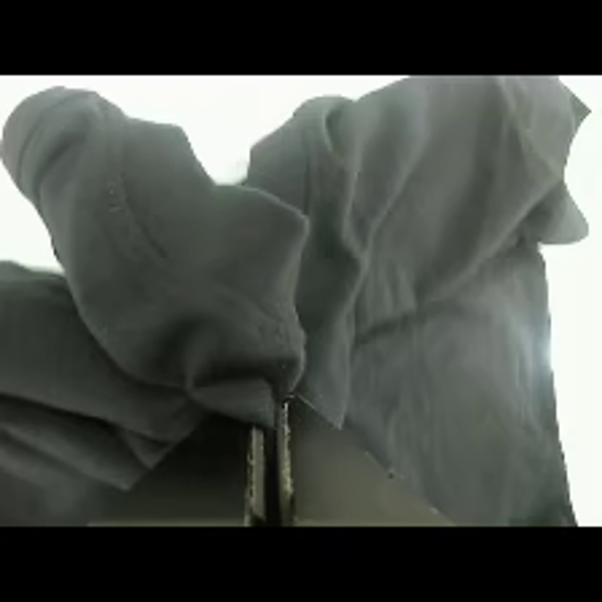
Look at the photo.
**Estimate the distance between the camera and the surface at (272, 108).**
291 millimeters.

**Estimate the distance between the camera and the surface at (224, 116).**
273 millimeters.

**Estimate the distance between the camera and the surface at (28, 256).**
218 millimeters.

